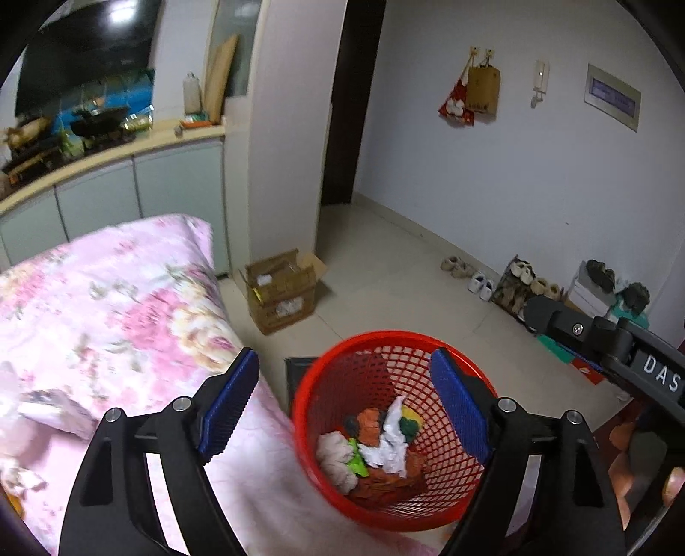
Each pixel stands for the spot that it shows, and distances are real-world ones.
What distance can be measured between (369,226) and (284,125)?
4.420 ft

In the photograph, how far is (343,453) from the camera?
0.269 metres

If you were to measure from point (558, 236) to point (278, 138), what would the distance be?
1.607 m

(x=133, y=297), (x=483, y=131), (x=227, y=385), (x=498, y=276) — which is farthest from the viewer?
(x=498, y=276)

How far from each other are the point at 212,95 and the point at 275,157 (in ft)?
1.527

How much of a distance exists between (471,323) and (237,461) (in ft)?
4.642

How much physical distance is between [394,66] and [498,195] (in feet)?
4.211

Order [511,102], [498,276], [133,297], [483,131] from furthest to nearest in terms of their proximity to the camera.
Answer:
[498,276] → [483,131] → [511,102] → [133,297]

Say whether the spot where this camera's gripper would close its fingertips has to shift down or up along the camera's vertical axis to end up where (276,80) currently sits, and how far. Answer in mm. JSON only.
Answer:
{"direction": "up", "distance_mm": 684}

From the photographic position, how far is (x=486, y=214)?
5.075 feet

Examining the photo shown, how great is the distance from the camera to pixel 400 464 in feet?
0.827

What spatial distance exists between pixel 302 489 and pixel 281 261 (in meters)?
1.010

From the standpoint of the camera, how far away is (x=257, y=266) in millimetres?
1030

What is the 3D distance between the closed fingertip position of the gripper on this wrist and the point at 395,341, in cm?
16.2

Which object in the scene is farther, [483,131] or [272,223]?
[483,131]

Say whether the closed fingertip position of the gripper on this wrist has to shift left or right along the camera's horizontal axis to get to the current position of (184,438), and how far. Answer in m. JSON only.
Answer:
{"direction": "left", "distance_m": 0.044}

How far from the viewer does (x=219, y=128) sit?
83.0 cm

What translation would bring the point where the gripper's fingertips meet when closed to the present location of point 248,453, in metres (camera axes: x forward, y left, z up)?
(0.014, 0.063, -0.081)

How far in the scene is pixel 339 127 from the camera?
1856 mm

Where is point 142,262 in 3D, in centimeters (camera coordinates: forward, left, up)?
(28.2, 27.1, 2.9)

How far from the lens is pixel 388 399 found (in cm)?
32.4

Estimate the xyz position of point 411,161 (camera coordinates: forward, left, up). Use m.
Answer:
(1.828, -0.529, 0.944)

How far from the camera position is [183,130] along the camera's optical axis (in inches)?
29.90

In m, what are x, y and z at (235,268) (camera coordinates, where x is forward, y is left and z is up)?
(1.203, 0.516, 0.077)

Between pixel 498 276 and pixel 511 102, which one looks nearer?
pixel 511 102

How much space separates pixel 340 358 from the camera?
9.96 inches

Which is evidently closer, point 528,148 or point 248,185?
point 248,185
